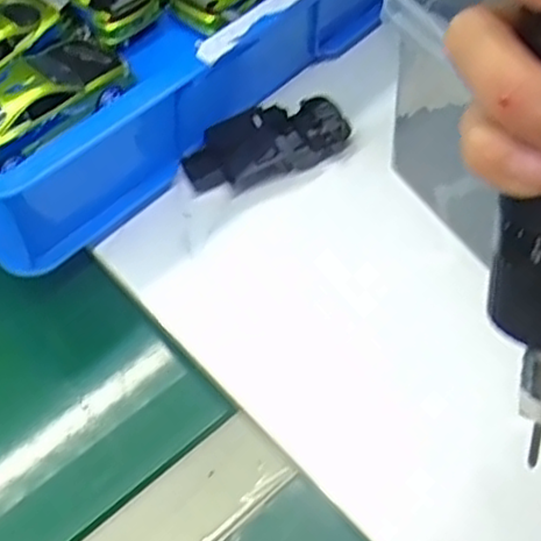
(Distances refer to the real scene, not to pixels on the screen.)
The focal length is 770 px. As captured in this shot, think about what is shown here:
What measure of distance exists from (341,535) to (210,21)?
1.095 ft

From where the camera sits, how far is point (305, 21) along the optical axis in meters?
0.481

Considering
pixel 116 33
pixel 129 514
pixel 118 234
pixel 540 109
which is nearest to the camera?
pixel 540 109

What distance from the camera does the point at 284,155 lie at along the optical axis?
0.440 meters

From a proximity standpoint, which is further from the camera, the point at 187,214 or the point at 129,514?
the point at 187,214

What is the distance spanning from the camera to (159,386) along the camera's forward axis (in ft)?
1.289

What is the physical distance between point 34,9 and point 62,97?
0.304 feet

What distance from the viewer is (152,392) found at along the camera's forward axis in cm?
39.2

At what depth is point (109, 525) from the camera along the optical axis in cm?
34.7

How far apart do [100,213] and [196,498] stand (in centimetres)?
16.7

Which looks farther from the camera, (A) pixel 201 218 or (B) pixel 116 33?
(B) pixel 116 33

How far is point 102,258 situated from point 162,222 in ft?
0.126

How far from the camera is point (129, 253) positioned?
0.422 m

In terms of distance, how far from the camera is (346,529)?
1.149 ft

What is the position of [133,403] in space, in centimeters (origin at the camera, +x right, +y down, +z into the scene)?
(-6.9, 6.6, 38.9)

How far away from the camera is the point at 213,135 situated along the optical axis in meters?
0.461

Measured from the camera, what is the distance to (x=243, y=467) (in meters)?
0.370

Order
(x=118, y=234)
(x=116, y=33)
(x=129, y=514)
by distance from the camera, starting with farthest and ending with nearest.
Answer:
(x=116, y=33), (x=118, y=234), (x=129, y=514)

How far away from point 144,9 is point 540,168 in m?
0.409

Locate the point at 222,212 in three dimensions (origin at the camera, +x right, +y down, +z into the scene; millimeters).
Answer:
(-28, -34, 445)

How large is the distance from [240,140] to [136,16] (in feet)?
0.427

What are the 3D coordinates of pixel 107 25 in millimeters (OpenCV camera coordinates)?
(-107, -161, 496)

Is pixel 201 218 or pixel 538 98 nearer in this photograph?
pixel 538 98
